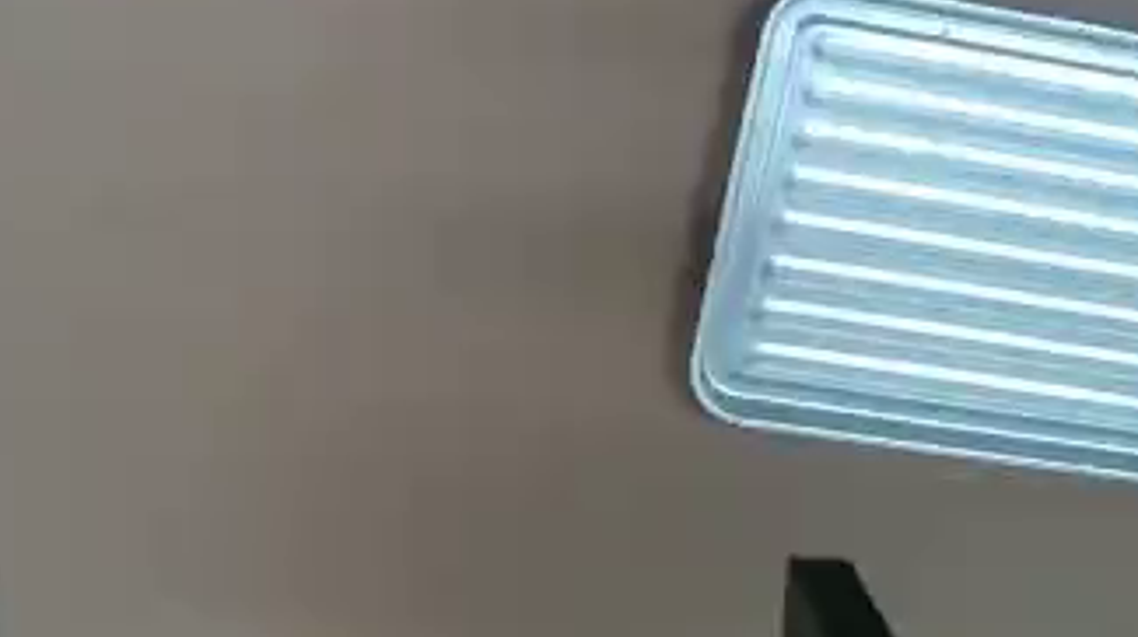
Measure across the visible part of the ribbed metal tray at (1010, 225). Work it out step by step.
Real size ≈ 20.0 cm
Edges: (970, 457), (1047, 19)
Size in pixels = √((1047 − 970)² + (457 − 19)²) = 445 px
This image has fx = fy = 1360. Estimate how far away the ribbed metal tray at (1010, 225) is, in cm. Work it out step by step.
Distance = focal length × real size / size in pixels = 1360 × 20.0 / 445 = 61.1 cm
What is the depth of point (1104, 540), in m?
0.64
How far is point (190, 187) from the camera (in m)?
0.57
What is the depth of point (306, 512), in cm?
60.7
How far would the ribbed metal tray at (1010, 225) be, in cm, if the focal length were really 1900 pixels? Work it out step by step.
Distance = focal length × real size / size in pixels = 1900 × 20.0 / 445 = 85.4 cm
